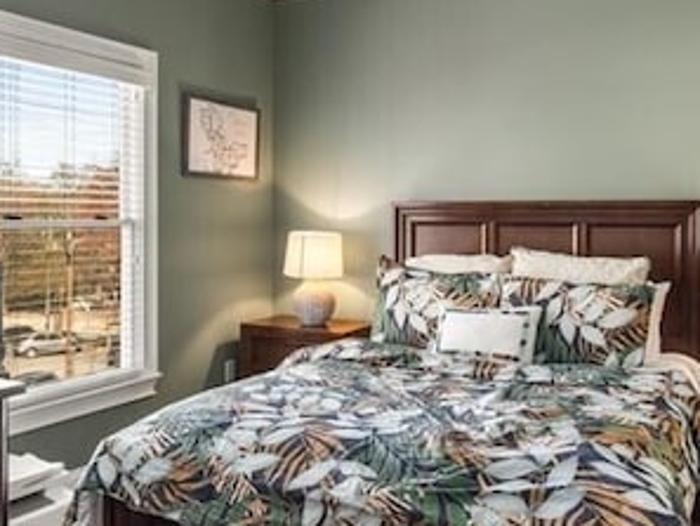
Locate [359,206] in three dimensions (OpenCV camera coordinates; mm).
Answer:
(58, -357, 4677)

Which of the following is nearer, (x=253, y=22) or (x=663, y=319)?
(x=663, y=319)

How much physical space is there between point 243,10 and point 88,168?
1.59 metres

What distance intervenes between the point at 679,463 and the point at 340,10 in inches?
132

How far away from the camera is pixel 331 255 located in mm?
4416

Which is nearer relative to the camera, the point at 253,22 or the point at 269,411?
the point at 269,411

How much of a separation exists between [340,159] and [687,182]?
199cm

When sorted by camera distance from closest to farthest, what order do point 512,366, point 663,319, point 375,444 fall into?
point 375,444 < point 512,366 < point 663,319

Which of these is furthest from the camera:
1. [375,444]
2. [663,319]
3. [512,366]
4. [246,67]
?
[246,67]

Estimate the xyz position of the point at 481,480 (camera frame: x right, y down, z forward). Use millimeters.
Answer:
(343, 561, 1998)

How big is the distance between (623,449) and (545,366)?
103cm

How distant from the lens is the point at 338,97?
4.69 m

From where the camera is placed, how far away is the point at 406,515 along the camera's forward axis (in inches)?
78.0

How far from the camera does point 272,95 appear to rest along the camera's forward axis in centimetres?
491

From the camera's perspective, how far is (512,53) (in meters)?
4.16

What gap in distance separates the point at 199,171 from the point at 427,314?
163 cm

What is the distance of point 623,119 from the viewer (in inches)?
154

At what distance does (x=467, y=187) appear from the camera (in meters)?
4.33

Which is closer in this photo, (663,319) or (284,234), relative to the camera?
(663,319)

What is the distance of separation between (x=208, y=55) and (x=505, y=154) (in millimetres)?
1807

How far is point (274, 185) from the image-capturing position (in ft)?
16.2

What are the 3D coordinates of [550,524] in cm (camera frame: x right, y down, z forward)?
(48, 63, 185)

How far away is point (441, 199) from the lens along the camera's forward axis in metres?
4.40
